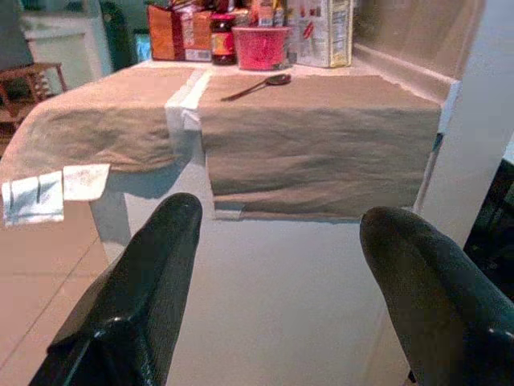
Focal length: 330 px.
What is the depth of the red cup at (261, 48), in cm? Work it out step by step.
Physical span ≈ 10.6 cm
Endpoints: (235, 48), (285, 48)
Span in the image = 285 - 235 = 50 px
Depth = focal length · physical span / span in the image = 330 · 10.6 / 50 = 70.0 cm
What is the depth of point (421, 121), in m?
0.44
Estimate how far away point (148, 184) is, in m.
0.52
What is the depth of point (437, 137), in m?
0.46
